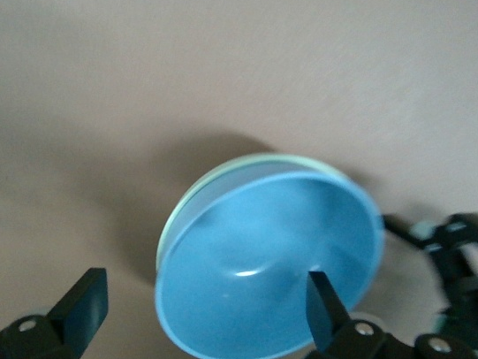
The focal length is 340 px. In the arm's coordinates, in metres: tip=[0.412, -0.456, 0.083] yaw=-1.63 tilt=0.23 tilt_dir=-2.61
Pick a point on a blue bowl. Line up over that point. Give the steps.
Blue bowl: pixel (268, 218)
Spot straight below the gripper: (199, 221)
Offset right in the picture ≈ 0.048 m
Offset up in the picture ≈ -0.003 m
Picture right, in the arm's axes = (cos(yaw), sin(yaw)) = (cos(-1.63), sin(-1.63)) = (-0.059, -0.998)
Picture up, in the arm's axes = (-sin(yaw), cos(yaw)) = (0.998, -0.059)
Move = offset right * picture right + offset up * picture up = 0.048 * (-0.059, -0.998) + (-0.003) * (0.998, -0.059) = (-0.006, -0.048) m
New position = tip + move = (0.412, -0.456) + (-0.006, -0.048) = (0.406, -0.504) m
Length of the move = sqrt((-0.006)^2 + (-0.048)^2) = 0.048 m
Lined up to begin with (within 0.02 m)? 0.048 >= 0.02, so no
